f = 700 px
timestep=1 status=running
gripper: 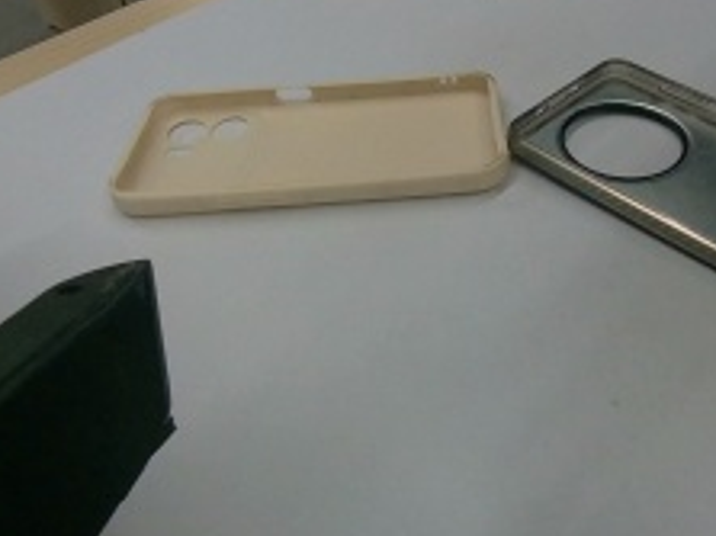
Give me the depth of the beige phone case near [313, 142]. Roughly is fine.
320 millimetres or so.

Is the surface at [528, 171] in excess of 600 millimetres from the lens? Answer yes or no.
No

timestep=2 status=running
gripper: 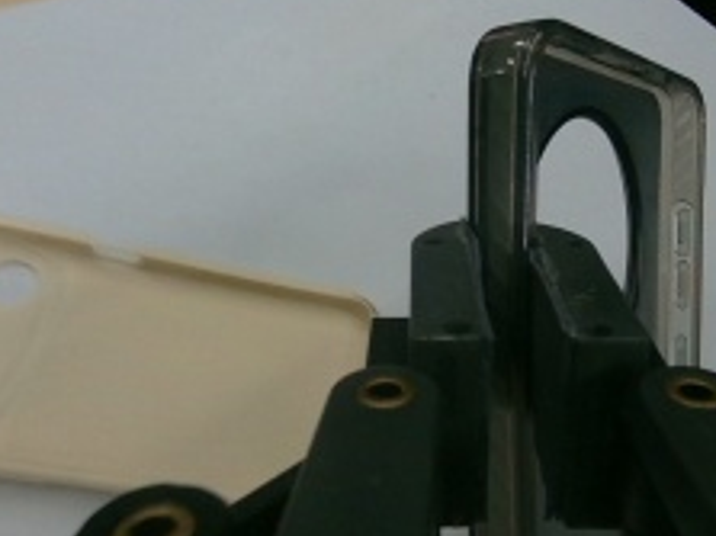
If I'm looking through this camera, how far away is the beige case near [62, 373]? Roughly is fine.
Approximately 237 millimetres.

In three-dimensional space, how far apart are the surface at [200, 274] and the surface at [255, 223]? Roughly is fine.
Around 34 millimetres.

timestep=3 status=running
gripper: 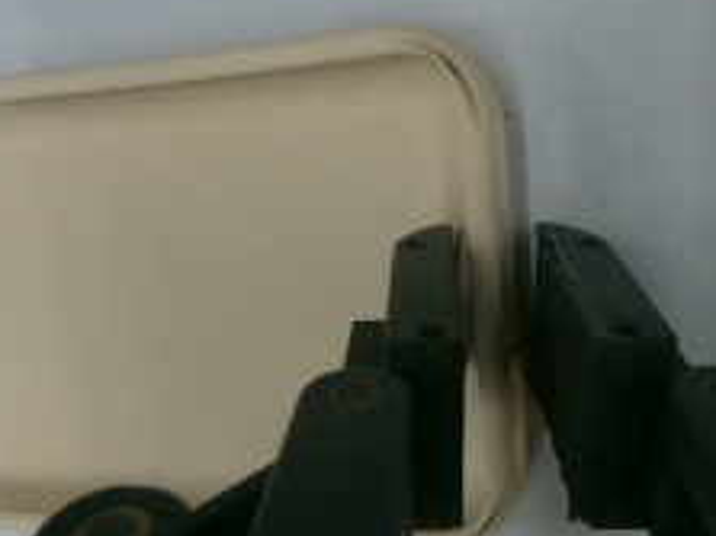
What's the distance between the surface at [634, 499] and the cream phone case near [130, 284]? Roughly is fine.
About 97 millimetres apart.

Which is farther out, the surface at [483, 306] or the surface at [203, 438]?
The surface at [203, 438] lies farther out.

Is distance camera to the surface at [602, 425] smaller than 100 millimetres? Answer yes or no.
Yes

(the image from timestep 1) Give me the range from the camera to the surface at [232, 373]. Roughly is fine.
The surface at [232, 373] sits about 233 millimetres away.

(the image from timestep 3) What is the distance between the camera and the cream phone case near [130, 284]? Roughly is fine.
Approximately 135 millimetres.

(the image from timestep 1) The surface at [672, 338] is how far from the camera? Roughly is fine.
Roughly 215 millimetres from the viewpoint.

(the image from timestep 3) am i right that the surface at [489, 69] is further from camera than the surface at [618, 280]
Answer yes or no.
Yes

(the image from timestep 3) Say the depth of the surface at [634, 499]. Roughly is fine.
Approximately 73 millimetres.

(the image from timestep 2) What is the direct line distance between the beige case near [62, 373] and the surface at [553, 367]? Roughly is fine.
Approximately 195 millimetres.

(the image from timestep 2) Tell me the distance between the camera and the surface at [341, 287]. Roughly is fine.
Estimated at 273 millimetres.

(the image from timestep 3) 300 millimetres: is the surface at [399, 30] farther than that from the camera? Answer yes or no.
No

